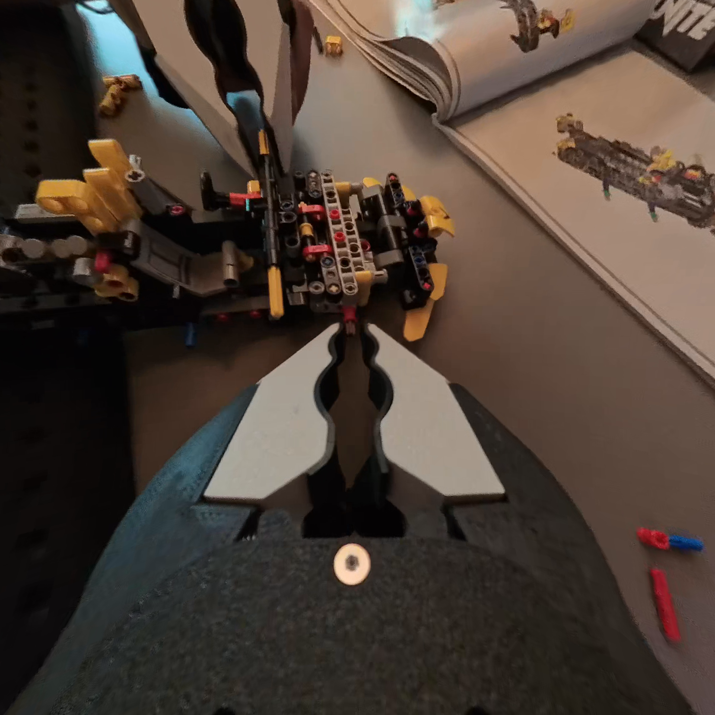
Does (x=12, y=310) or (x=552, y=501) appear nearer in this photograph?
(x=552, y=501)

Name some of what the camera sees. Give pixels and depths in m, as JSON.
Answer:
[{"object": "red pin", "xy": [350, 315], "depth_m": 0.157}]

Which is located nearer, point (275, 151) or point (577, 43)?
point (275, 151)

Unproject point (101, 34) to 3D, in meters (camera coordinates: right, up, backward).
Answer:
(-0.232, 0.294, -0.273)

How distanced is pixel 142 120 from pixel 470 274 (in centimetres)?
27.7

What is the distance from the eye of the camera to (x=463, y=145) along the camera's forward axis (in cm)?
21.8

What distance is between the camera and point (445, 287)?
18.3 cm

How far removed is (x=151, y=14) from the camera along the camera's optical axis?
13.6 centimetres

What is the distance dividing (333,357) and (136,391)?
0.125m

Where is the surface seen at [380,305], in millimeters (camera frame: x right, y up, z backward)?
(13, 31, -179)

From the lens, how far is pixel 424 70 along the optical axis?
21.9 centimetres

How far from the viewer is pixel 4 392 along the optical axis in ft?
0.464

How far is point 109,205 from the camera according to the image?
11.4cm

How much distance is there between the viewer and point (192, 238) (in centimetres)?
14.2

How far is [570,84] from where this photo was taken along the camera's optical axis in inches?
9.40

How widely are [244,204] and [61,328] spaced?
0.102 meters

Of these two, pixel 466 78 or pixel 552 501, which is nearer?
pixel 552 501

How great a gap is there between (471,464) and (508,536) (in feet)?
0.053
